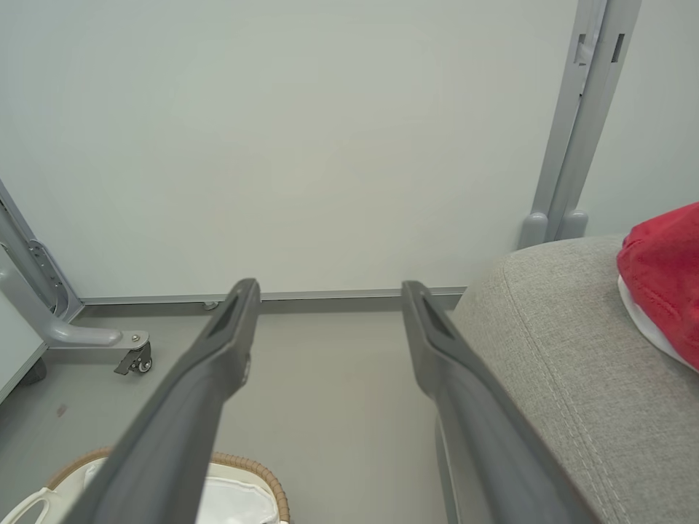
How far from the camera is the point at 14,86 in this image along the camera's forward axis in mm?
493

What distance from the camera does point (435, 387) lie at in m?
0.084

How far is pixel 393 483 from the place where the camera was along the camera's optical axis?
50.1cm

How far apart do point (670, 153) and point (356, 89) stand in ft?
1.589

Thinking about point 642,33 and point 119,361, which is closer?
point 642,33

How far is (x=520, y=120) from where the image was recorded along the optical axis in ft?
1.773

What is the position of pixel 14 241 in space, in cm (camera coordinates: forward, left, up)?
(62.9, 65.4, 3.9)

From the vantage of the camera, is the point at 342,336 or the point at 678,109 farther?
the point at 342,336

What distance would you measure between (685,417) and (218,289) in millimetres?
699

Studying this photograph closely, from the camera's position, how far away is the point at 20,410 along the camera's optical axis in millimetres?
611

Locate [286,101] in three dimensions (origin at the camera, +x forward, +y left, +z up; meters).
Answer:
(0.520, 0.093, 0.238)

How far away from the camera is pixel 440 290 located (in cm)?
72.4

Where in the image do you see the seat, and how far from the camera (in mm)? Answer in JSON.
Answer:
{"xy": [579, 379], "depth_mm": 249}

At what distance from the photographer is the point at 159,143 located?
554mm

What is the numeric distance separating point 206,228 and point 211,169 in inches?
4.72

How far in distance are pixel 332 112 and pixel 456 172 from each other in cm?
21.9

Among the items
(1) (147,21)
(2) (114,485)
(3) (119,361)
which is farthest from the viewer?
(3) (119,361)

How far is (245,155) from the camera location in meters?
0.567
